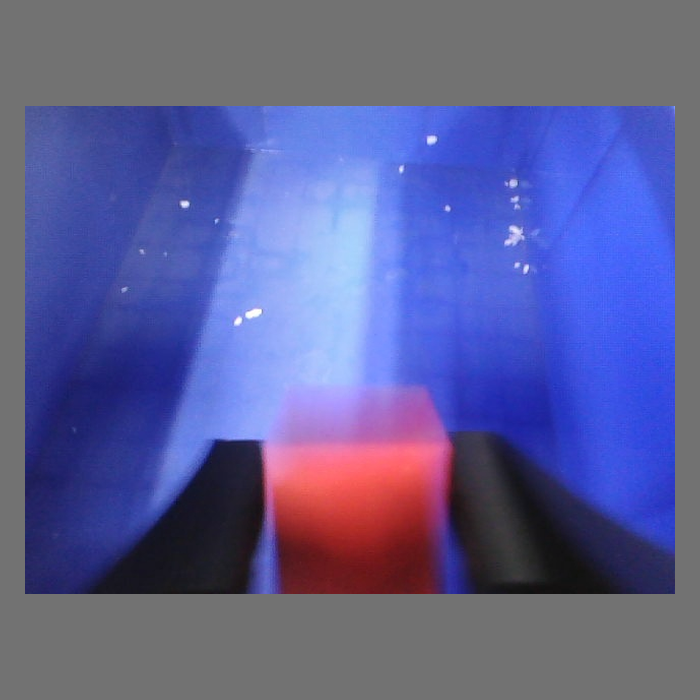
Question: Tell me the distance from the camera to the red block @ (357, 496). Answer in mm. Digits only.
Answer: 95

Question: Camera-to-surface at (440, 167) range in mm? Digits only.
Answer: 453

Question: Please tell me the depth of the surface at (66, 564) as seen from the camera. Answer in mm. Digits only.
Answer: 262

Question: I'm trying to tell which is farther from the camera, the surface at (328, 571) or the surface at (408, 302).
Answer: surface at (408, 302)

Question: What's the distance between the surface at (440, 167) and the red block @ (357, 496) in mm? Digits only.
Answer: 408

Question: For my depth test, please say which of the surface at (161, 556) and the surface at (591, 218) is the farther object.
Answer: surface at (591, 218)

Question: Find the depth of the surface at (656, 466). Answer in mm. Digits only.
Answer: 223

